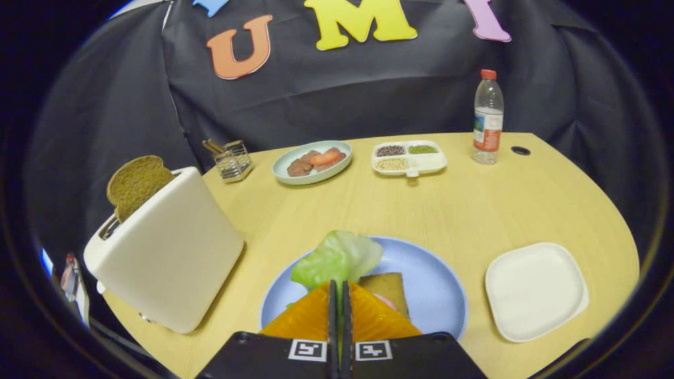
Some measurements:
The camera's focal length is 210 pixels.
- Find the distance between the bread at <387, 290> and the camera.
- 18.6 centimetres
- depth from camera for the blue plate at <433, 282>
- 19.2 centimetres
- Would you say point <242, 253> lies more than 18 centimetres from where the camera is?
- yes
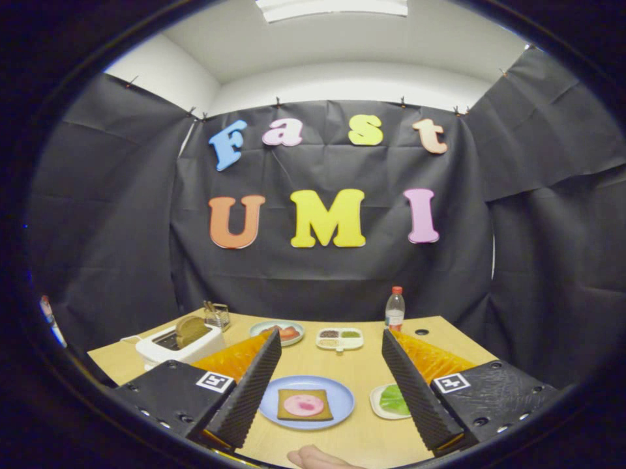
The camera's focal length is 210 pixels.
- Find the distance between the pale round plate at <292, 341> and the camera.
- 60.5 centimetres
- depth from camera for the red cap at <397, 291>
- 59.2 centimetres
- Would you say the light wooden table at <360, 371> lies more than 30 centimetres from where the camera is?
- yes
